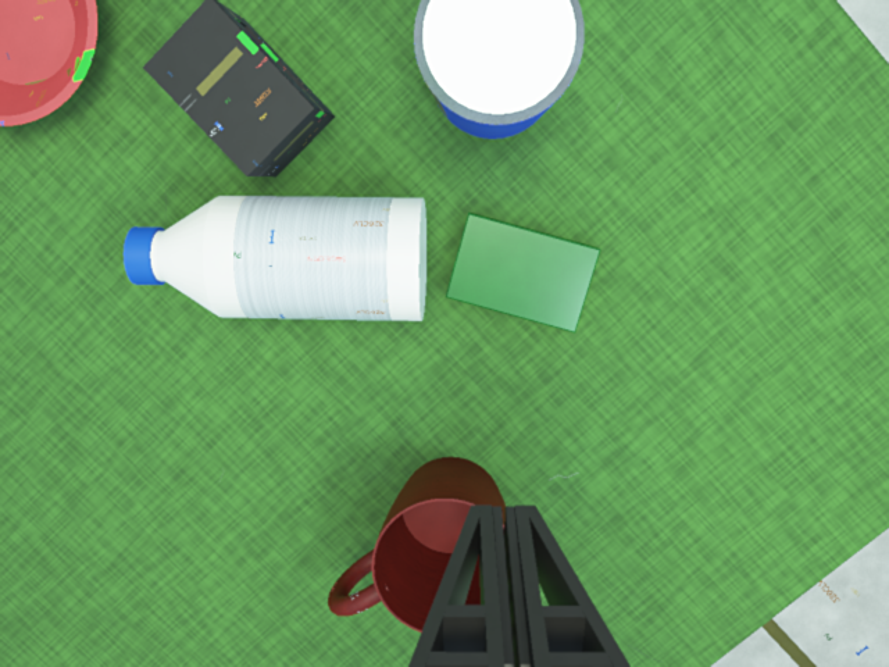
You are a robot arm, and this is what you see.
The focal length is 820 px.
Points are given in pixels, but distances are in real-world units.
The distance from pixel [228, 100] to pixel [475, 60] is 133mm.
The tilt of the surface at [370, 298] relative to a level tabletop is 32 degrees.
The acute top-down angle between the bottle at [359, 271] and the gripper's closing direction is 1 degree.
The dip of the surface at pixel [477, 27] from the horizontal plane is 0 degrees.
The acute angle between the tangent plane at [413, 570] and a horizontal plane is 84 degrees.
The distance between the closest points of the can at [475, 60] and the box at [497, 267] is 40mm.
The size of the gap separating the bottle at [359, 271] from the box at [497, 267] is 11mm.
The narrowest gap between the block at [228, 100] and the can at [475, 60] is 54mm.
